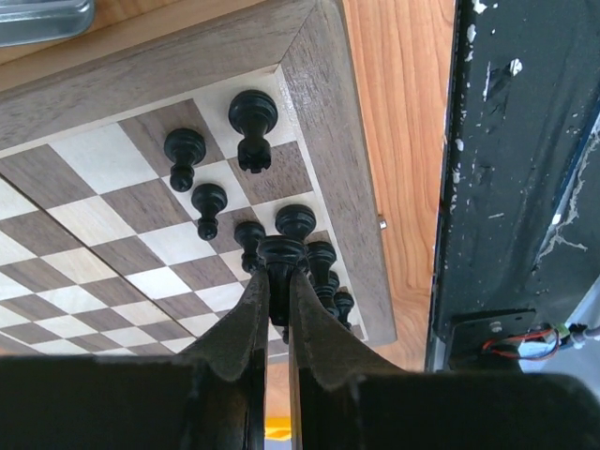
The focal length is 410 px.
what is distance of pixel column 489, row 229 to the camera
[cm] Approximately 26.4 centimetres.
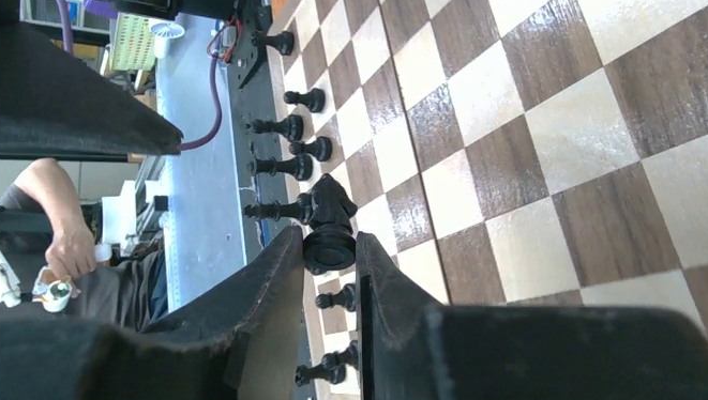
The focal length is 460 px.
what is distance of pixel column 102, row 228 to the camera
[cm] Approximately 102.5 centimetres.
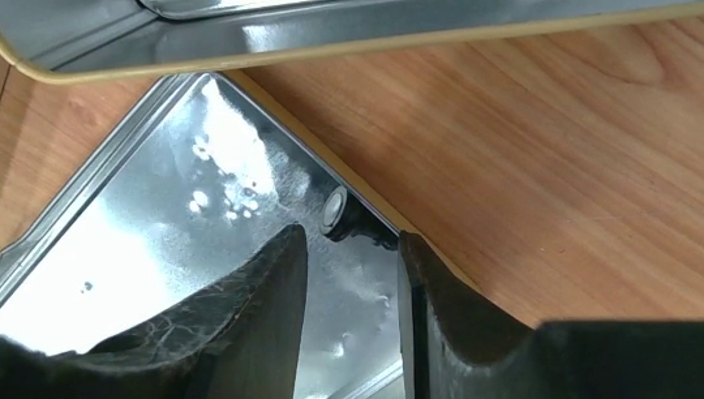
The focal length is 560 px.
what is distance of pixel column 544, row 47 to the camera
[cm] Approximately 13.1 centimetres.
